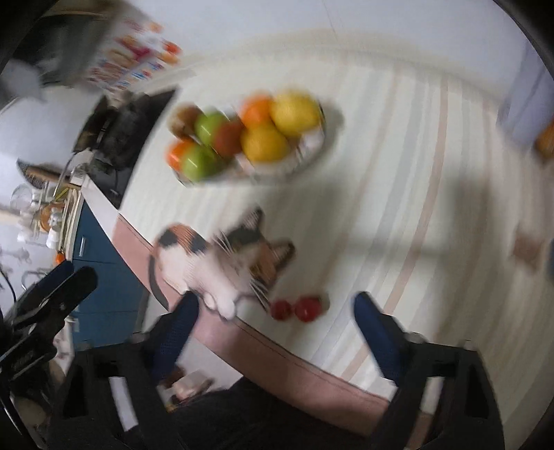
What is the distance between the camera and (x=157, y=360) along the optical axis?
0.064 m

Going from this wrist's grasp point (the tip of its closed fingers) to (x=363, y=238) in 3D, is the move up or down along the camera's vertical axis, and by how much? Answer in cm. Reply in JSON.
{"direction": "up", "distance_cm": 3.3}

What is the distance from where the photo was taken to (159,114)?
1.574 feet

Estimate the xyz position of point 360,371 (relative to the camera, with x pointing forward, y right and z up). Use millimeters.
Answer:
(207, 104, -165)

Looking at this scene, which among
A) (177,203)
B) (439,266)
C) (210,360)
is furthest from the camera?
(210,360)

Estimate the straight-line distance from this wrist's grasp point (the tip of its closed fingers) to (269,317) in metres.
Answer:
0.154

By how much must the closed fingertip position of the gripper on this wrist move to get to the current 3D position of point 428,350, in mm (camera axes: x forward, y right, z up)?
(-70, 59, -9)

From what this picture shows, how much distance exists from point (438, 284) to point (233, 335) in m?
0.280

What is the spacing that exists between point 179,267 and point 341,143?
1.063 feet

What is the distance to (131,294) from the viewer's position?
1346 millimetres

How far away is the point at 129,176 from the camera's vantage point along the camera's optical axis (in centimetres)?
48.2

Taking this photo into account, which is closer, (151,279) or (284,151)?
(284,151)

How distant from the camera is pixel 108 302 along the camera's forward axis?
1.141 metres

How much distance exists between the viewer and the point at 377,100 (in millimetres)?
246

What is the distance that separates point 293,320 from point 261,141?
22.3cm

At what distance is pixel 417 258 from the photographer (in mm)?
205

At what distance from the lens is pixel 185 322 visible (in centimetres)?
8.9

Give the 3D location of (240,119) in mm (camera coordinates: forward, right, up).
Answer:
(282, -53, 172)

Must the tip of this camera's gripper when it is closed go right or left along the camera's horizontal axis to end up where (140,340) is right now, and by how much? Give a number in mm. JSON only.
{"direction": "left", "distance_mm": 56}

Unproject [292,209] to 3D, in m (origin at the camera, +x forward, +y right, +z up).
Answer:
(0.276, 0.021, 0.034)

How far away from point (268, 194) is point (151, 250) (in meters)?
0.278

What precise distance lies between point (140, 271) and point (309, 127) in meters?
0.430

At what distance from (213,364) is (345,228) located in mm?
1350

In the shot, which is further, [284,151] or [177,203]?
[177,203]

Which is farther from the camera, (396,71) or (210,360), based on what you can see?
(210,360)

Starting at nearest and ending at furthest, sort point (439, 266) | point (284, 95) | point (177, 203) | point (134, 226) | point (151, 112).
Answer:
point (439, 266), point (284, 95), point (177, 203), point (134, 226), point (151, 112)

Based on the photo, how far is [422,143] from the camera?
0.215m
